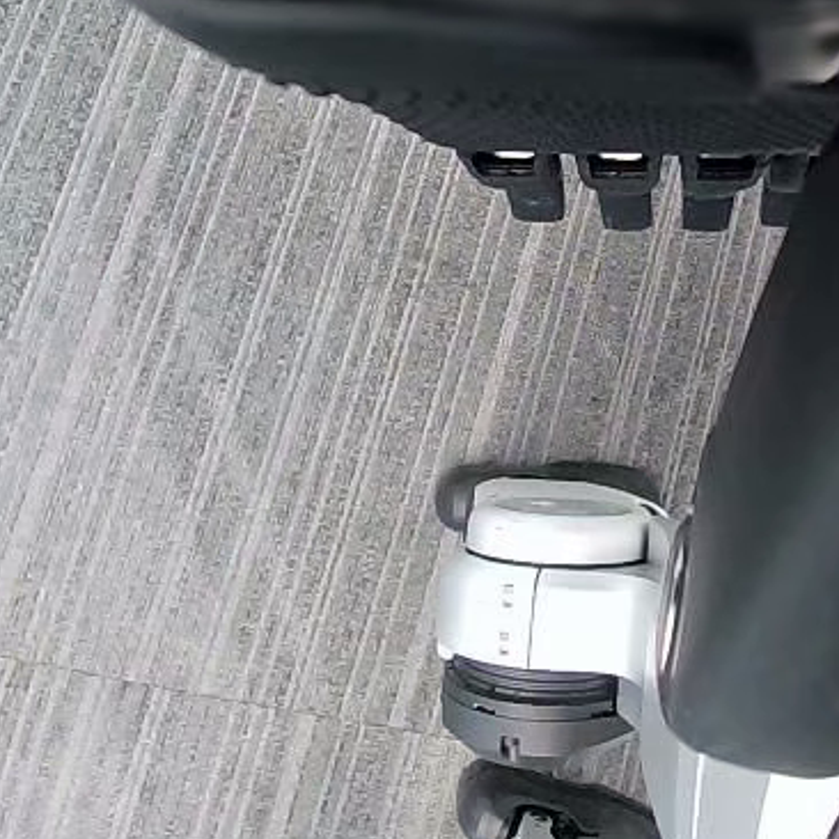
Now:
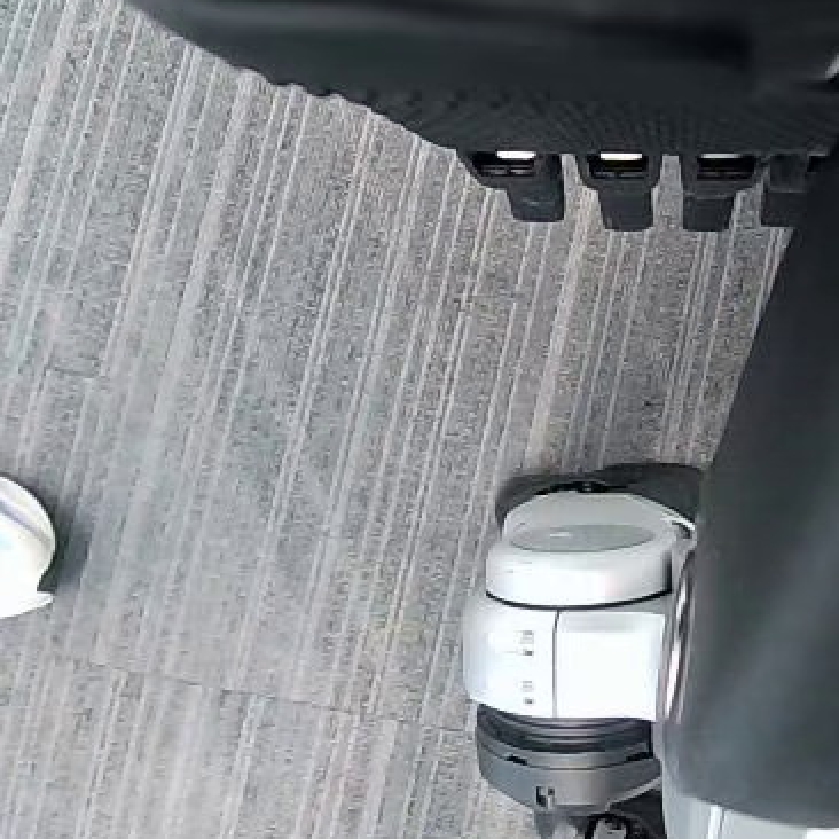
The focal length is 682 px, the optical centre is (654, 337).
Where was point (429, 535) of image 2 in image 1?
[363, 523]
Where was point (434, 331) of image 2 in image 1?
[381, 314]
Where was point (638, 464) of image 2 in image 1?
[580, 461]
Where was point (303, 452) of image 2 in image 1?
[231, 432]
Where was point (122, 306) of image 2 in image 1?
[39, 266]
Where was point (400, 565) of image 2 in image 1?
[329, 553]
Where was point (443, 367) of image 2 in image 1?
[388, 352]
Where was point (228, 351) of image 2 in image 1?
[155, 322]
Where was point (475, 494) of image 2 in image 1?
[414, 482]
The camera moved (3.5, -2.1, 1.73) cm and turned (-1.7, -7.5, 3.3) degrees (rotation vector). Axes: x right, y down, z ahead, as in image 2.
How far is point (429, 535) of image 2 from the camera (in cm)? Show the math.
Same point in image 1: (363, 523)
Lens distortion: small
Corrected for the turn = (363, 523) rotated by (1.7, 7.5, -3.3) degrees = (475, 507)
Disparity in x = 475 - 429 = 46 px
Pixels from centre = 475 - 654 = -179 px
Depth = (focal length * move right - pixels from centre * move ahead) / disparity = (682 * 3.5 - (-179) * 1.73) / 46 = (2387 - (-309.67)) / 46 = 2696.67 / 46 = 58.6 cm
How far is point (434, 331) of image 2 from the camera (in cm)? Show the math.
Same point in image 1: (381, 314)
Lens distortion: small
Corrected for the turn = (381, 314) rotated by (1.7, 7.5, -3.3) degrees = (478, 308)
Disparity in x = 478 - 434 = 44 px
Pixels from centre = 478 - 654 = -176 px
Depth = (focal length * move right - pixels from centre * move ahead) / disparity = (682 * 3.5 - (-176) * 1.73) / 44 = (2387 - (-304.48)) / 44 = 2691.48 / 44 = 61.2 cm
